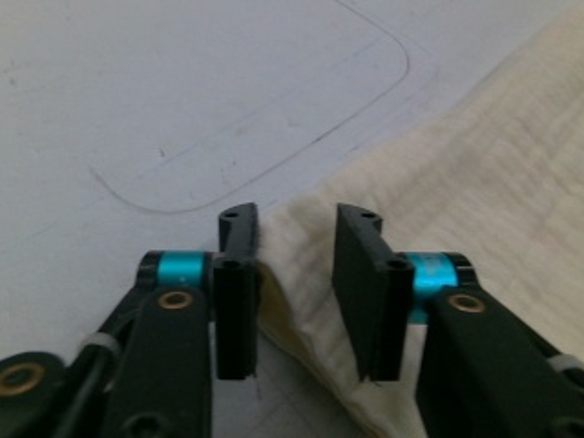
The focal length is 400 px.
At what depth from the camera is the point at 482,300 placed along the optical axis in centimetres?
7.3

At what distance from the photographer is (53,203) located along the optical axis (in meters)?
0.119

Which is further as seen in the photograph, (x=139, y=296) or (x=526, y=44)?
(x=526, y=44)

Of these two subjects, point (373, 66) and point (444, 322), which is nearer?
point (444, 322)

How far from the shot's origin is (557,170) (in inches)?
5.98

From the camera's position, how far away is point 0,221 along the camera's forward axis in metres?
0.113

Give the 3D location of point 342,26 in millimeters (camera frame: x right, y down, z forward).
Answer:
(23, -91, 189)

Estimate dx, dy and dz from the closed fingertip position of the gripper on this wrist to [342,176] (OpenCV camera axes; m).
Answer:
(0.015, -0.020, 0.006)

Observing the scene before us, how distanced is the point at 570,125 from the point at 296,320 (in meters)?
0.147

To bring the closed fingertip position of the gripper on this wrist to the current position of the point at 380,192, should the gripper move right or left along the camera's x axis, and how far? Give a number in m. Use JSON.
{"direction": "right", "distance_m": 0.026}

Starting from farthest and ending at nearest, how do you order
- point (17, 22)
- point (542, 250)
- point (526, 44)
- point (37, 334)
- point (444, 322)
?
point (526, 44) → point (17, 22) → point (542, 250) → point (37, 334) → point (444, 322)

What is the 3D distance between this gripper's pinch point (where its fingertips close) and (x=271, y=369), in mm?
34

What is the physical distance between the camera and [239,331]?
0.072m

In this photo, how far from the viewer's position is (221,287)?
7.0 cm

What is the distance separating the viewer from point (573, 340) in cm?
11.4

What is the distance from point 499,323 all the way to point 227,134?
107 mm

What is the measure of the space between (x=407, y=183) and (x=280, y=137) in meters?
0.050

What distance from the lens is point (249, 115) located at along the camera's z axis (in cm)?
15.0

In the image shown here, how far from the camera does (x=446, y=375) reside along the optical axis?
0.065m

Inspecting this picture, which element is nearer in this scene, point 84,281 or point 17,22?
point 84,281

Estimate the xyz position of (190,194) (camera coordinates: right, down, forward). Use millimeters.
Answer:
(-33, -8, 127)

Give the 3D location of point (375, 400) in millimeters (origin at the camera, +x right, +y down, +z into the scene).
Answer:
(17, 37, 83)

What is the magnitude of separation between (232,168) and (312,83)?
5.7cm

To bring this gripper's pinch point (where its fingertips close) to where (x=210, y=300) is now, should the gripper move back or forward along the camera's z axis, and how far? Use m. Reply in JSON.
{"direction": "back", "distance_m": 0.038}

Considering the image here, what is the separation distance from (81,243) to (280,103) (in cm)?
8.9

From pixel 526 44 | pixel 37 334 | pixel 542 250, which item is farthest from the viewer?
pixel 526 44

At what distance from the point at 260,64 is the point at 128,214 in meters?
0.088
